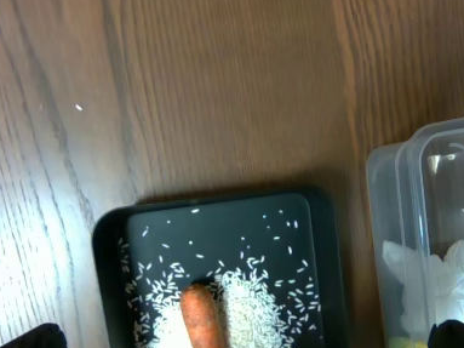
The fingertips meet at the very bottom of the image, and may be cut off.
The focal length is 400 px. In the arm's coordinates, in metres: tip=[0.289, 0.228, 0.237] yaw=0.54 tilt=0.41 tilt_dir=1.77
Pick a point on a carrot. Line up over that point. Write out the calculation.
Carrot: at (199, 311)
Spot straight below the gripper: (203, 222)
Error right in the picture ≈ -0.005 m
Error up in the picture ≈ -0.069 m
Picture right, in the arm's axes = (cos(yaw), sin(yaw)) = (cos(0.54), sin(0.54)) = (0.858, 0.514)
Picture up, in the arm's axes = (-sin(yaw), cos(yaw)) = (-0.514, 0.858)
Move = error right * picture right + error up * picture up = -0.005 * (0.858, 0.514) + (-0.069) * (-0.514, 0.858) = (0.031, -0.062) m
Goal = tip + move = (0.289, 0.228) + (0.031, -0.062) = (0.320, 0.166) m
Length of the move = sqrt(0.031^2 + (-0.062)^2) = 0.069 m
Lined up before moving (within 0.02 m)? 0.069 >= 0.02, so no
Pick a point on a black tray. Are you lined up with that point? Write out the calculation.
Black tray: at (225, 220)
Spot straight below the gripper: (203, 222)
Error right in the picture ≈ 0.019 m
Error up in the picture ≈ 0.002 m
Picture right, in the arm's axes = (cos(yaw), sin(yaw)) = (cos(0.54), sin(0.54)) = (0.858, 0.514)
Picture up, in the arm's axes = (-sin(yaw), cos(yaw)) = (-0.514, 0.858)
Move = error right * picture right + error up * picture up = 0.019 * (0.858, 0.514) + 0.002 * (-0.514, 0.858) = (0.015, 0.011) m
Goal = tip + move = (0.289, 0.228) + (0.015, 0.011) = (0.304, 0.239) m
Length of the move = sqrt(0.015^2 + 0.011^2) = 0.019 m
Lined up (within 0.02 m)? 0.019 < 0.02, so yes
